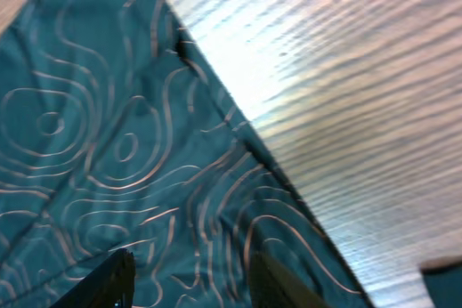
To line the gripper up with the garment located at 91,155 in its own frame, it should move 3.4 inches left and 1.2 inches down.
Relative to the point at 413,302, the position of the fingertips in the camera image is higher.
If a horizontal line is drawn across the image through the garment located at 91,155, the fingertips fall below it.
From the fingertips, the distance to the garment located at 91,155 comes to 7.1 inches.
